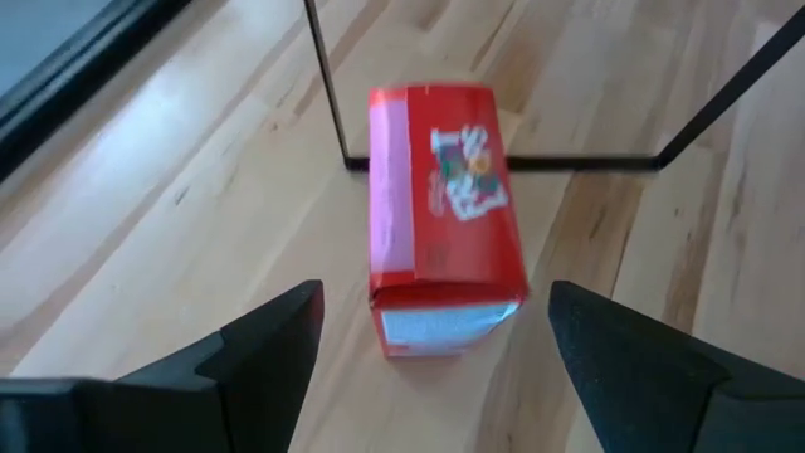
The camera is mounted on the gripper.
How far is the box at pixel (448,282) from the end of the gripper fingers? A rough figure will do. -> 0.01 metres
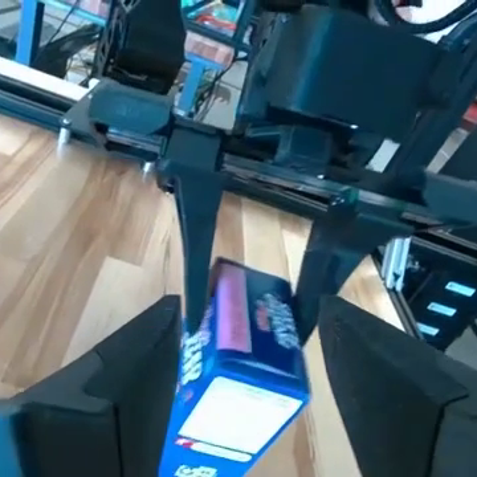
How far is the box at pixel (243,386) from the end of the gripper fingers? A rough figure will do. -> 0.07 metres
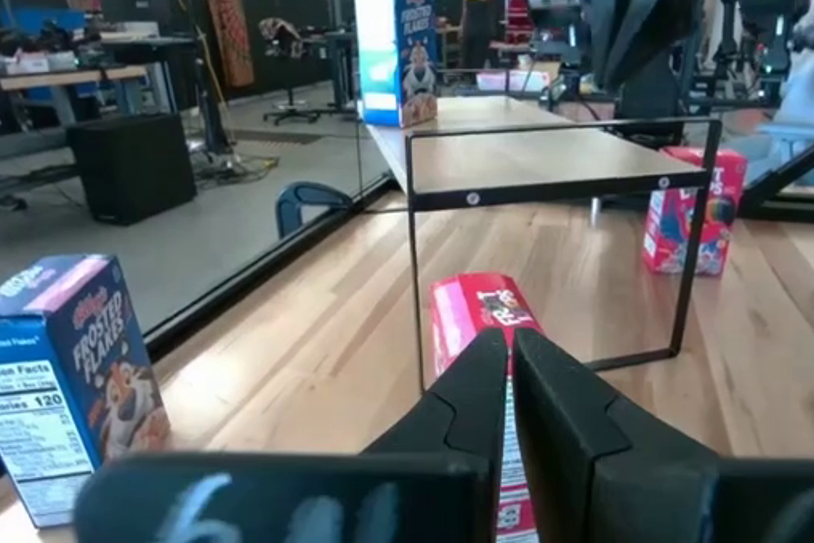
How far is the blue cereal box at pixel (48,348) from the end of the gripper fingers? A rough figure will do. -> 0.22 metres
